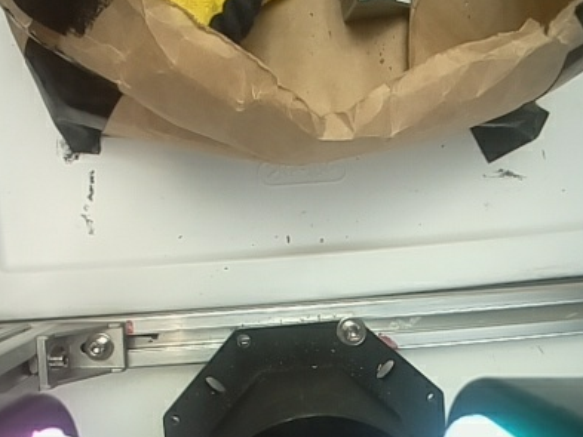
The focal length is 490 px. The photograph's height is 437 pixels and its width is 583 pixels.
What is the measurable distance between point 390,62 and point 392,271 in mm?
120

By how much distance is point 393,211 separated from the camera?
0.933 ft

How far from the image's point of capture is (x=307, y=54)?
290 millimetres

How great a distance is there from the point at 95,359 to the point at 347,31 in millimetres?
236

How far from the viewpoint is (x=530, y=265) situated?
0.944 feet

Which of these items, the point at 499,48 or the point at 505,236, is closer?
the point at 499,48

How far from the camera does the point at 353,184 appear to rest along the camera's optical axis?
0.932ft

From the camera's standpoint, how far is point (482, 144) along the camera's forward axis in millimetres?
289

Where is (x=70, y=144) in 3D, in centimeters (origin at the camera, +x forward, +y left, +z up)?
(26.8, 12.4, 4.2)

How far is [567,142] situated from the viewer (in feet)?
0.973

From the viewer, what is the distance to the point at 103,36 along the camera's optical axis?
0.540ft

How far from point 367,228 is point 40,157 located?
0.631 feet

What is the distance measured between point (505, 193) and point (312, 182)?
0.112 m

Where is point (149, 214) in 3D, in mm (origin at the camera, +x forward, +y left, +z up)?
(276, 81, 3)

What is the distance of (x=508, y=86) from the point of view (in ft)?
0.586

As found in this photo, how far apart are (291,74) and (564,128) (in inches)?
6.43

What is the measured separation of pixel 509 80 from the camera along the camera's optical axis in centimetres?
17.6

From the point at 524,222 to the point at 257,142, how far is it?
0.607 feet

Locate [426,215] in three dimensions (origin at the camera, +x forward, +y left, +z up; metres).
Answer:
(0.285, -0.077, 0.002)
